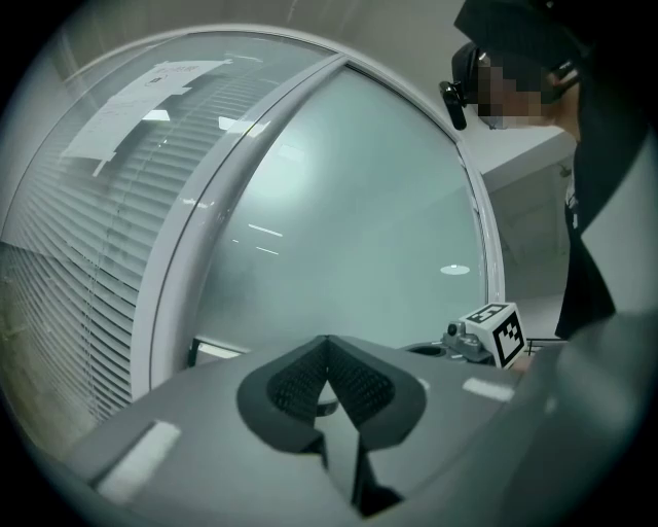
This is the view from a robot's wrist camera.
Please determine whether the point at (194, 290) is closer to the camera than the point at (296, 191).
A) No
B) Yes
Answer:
B
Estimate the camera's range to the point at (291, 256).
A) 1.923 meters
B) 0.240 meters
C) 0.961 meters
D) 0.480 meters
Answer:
B
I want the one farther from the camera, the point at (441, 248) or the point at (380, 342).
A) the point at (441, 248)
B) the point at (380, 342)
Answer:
A
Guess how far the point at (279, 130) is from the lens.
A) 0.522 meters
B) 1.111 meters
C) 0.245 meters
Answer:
C
